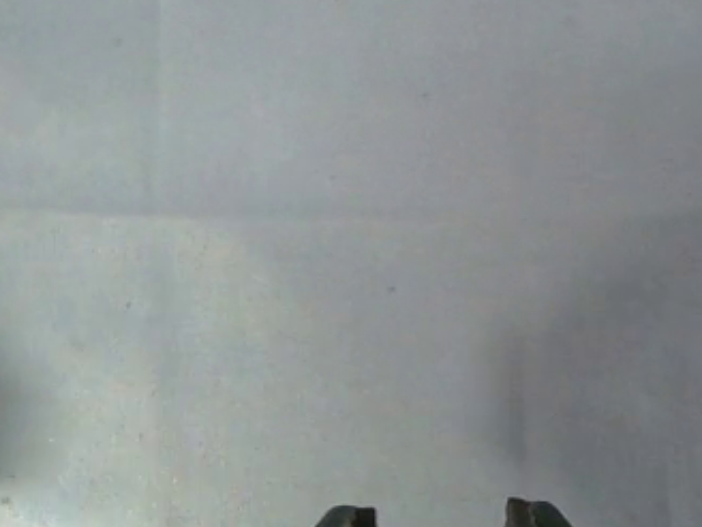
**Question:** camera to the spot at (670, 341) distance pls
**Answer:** 115 mm.

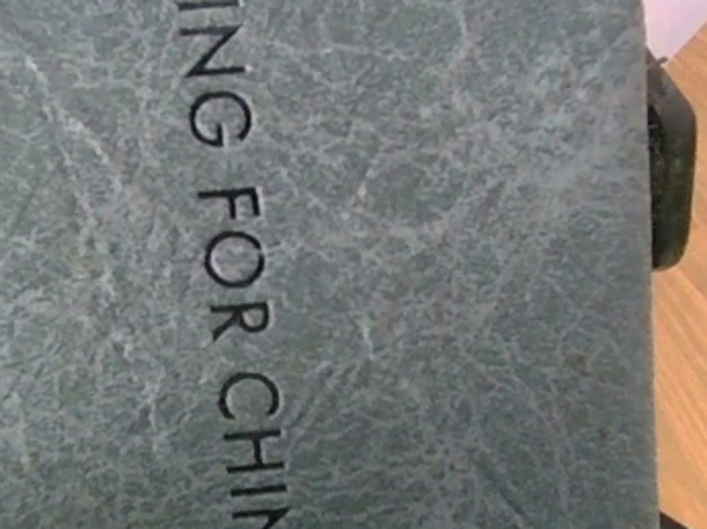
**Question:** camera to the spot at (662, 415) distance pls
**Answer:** 473 mm.

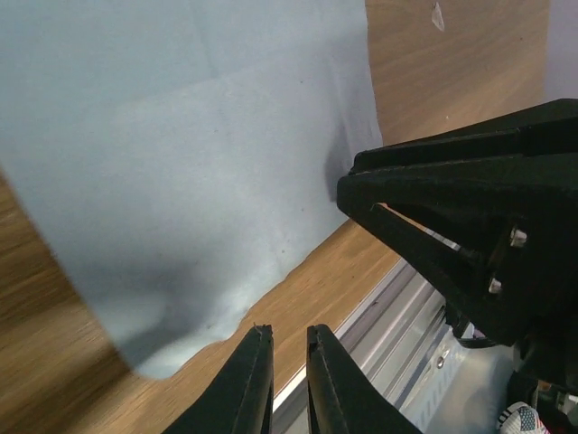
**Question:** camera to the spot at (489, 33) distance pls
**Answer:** 270 mm.

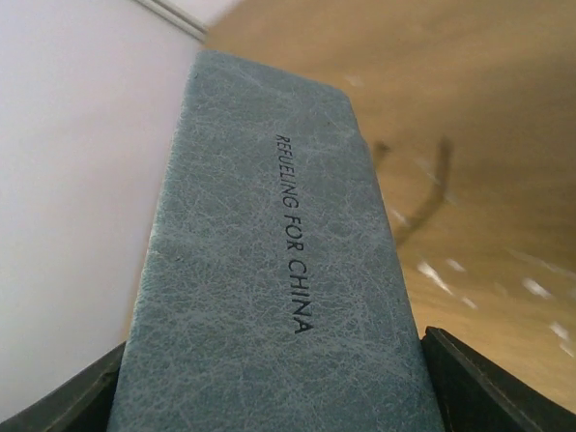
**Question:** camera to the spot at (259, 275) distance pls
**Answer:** 84 mm.

